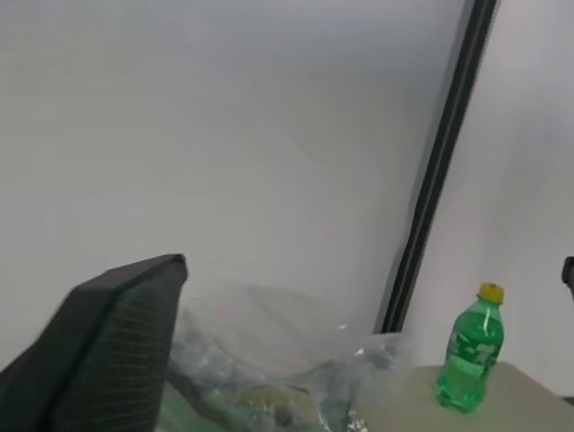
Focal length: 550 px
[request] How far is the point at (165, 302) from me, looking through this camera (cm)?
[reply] 9.8 cm
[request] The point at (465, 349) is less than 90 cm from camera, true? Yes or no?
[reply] yes
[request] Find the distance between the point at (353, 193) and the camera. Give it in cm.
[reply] 88.3 cm
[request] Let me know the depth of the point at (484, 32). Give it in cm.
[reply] 83.8 cm
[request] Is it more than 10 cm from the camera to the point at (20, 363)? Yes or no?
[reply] no
